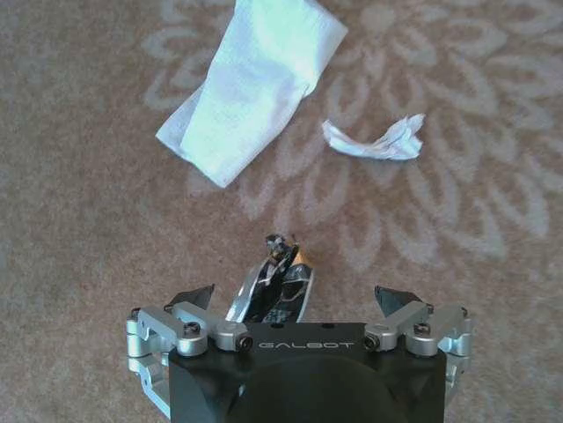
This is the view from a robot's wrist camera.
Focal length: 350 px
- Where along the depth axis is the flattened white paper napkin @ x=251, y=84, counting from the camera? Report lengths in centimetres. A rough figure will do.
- 28 centimetres
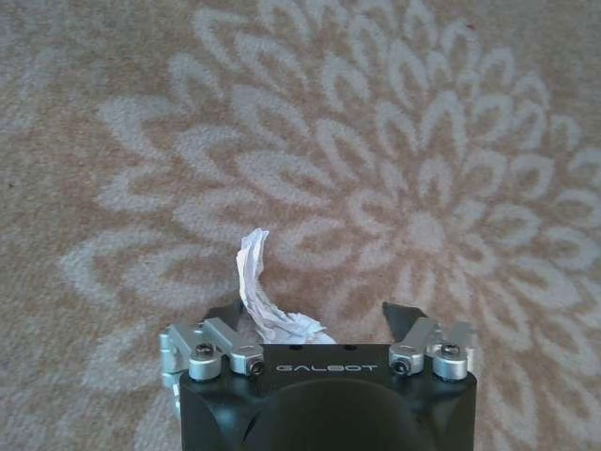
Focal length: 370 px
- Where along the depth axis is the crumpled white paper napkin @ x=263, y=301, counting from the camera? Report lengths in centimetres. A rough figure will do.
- 21 centimetres
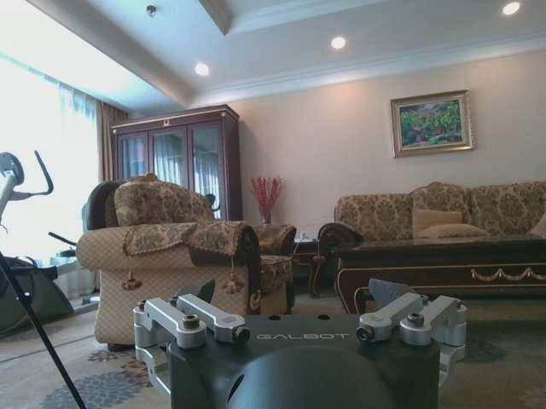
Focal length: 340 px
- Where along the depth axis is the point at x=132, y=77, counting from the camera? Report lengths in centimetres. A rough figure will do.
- 343 centimetres
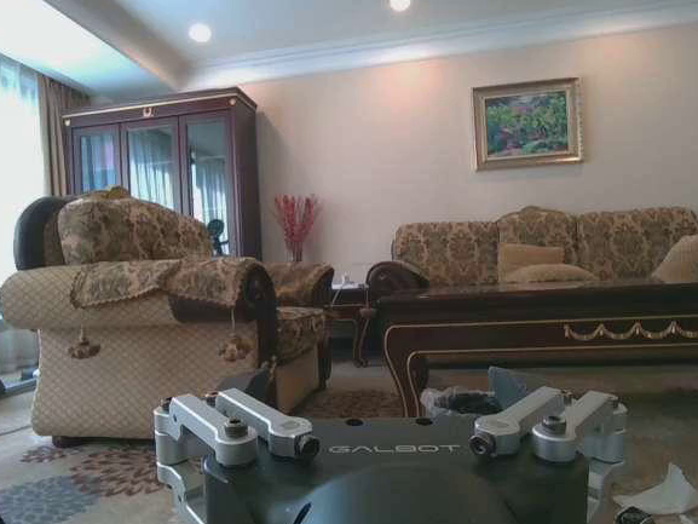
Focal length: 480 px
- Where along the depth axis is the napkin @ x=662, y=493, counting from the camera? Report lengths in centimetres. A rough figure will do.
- 112 centimetres
